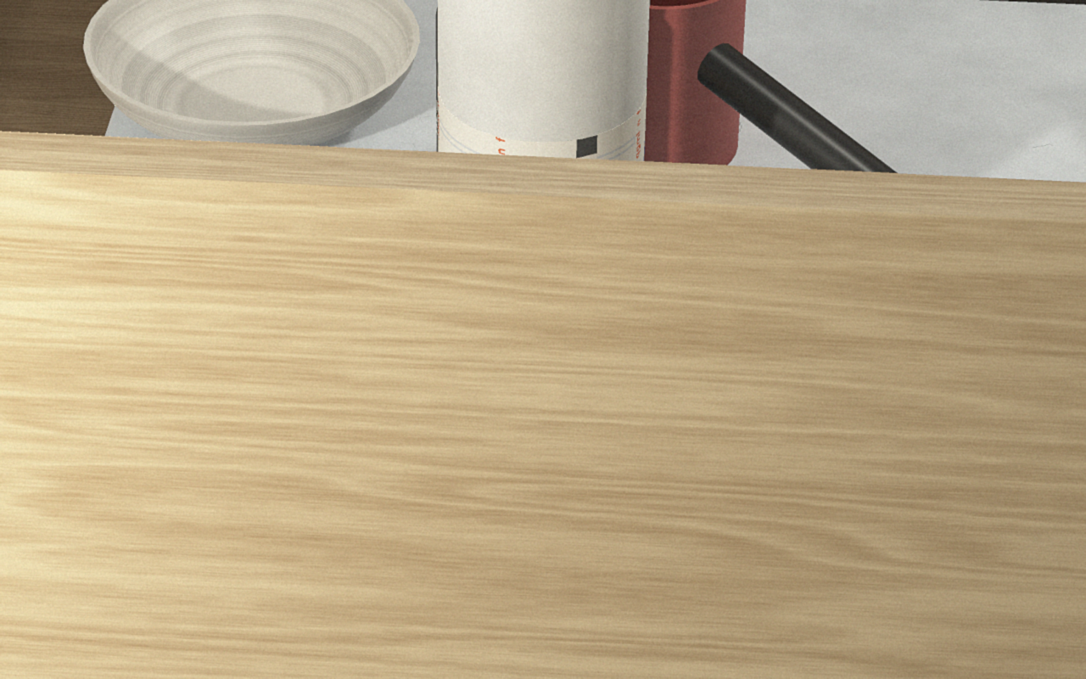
more distant of point (934, 606) / point (346, 47) - Point (346, 47)
range to the bowl seen at (251, 65) - 1.7 metres
point (532, 547) vs point (181, 57) nearer - Point (532, 547)
lens-to-point (716, 143) distance - 1.6 metres
farther from viewpoint point (109, 104) vs point (860, 281) - Point (109, 104)
